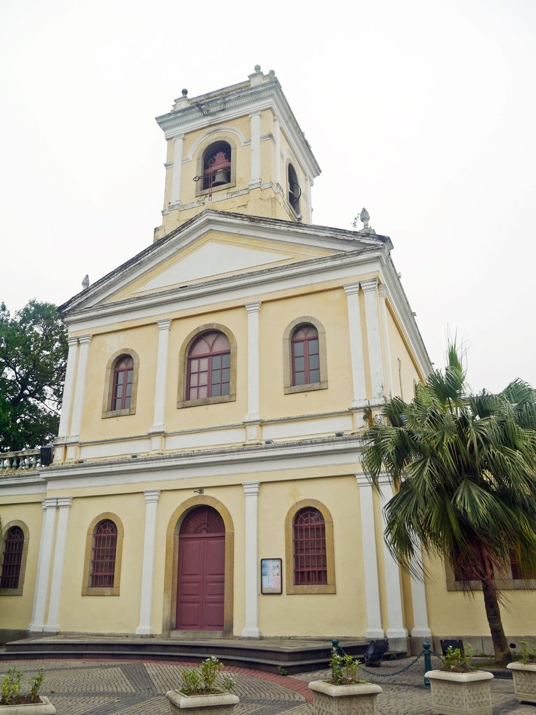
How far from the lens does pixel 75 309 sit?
784 inches

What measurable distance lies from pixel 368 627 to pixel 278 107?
16052mm

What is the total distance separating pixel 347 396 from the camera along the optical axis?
50.4 ft

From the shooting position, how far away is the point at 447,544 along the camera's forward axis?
10.5 metres

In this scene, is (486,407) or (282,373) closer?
(486,407)

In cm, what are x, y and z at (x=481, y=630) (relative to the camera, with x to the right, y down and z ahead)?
(436, 557, 1330)

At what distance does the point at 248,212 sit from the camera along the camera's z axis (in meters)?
19.6

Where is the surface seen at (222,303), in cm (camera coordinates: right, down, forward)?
(-125, -148, 1784)

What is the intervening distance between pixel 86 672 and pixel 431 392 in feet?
27.8

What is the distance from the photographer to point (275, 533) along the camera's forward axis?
594 inches

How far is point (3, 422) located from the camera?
85.3 ft

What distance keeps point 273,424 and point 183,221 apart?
8.11 metres

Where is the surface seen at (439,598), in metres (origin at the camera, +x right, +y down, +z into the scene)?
(3.62, 5.08, 13.77)

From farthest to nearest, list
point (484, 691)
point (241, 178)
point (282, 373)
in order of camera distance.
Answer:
1. point (241, 178)
2. point (282, 373)
3. point (484, 691)

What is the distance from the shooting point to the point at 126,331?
1911 cm

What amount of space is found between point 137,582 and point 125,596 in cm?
45

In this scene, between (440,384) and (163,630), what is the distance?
9.02m

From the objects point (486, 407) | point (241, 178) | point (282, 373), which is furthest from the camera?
point (241, 178)

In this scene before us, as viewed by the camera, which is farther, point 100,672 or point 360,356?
point 360,356

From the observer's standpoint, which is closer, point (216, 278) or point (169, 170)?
point (216, 278)

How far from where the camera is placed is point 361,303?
52.9ft

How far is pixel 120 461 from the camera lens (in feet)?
56.4

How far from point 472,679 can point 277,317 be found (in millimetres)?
10389
